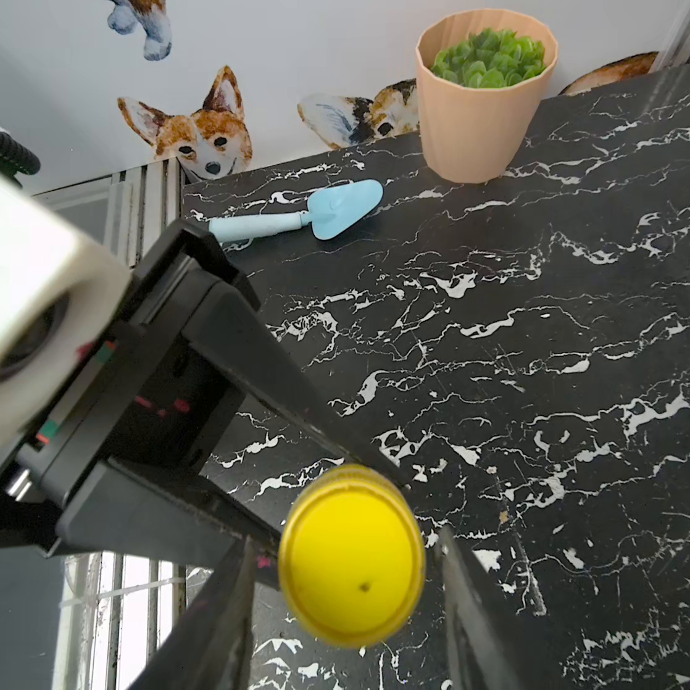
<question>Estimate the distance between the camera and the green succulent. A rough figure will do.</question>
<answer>39 centimeters.</answer>
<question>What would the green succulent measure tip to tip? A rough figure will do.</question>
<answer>10 centimeters.</answer>
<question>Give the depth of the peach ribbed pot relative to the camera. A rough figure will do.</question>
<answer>42 centimeters.</answer>
